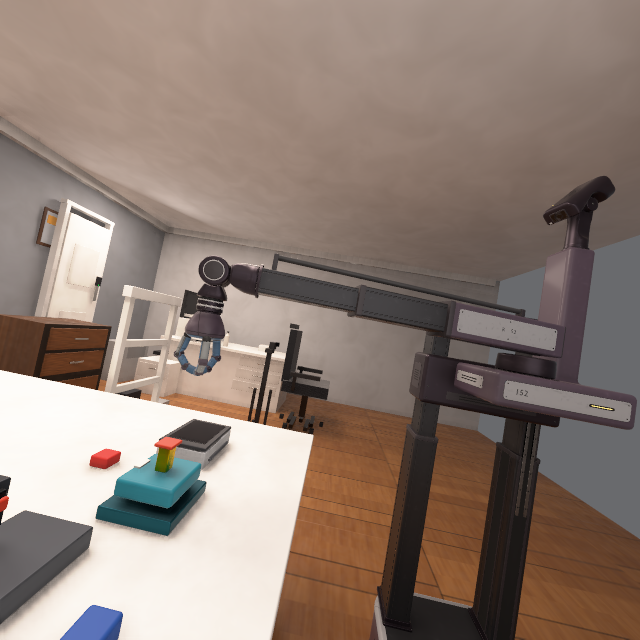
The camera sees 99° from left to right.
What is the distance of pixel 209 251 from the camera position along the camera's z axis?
524.5 centimetres

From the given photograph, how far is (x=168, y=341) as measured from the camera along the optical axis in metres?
1.824

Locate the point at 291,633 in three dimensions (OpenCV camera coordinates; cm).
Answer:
(-11.3, 124.7, 108.0)

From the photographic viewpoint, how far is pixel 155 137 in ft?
8.242

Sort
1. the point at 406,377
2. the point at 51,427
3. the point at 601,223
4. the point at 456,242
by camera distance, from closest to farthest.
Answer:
the point at 51,427
the point at 601,223
the point at 456,242
the point at 406,377

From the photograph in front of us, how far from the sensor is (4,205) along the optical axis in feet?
9.279

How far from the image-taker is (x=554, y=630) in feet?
4.252

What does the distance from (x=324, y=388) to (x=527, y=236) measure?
290.7 centimetres

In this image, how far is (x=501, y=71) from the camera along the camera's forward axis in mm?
1412

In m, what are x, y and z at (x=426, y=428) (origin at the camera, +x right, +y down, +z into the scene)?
(0.381, 0.389, 0.973)

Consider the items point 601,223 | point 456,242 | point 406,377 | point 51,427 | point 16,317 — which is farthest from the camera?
point 406,377

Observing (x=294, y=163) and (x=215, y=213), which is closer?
(x=294, y=163)

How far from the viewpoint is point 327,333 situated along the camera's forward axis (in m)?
5.027

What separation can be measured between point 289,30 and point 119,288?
177.06 inches

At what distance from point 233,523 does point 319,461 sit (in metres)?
2.150

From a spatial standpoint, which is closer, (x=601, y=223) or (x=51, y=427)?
(x=51, y=427)

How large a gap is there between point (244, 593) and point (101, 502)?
39.1cm

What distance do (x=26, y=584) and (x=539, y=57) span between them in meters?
2.408

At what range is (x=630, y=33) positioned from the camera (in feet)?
3.834

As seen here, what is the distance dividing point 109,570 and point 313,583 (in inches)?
49.04

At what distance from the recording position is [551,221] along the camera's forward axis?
0.924 meters

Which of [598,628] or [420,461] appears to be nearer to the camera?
[420,461]

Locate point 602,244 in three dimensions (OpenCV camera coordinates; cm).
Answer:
(309.0, -82.6, 297.0)
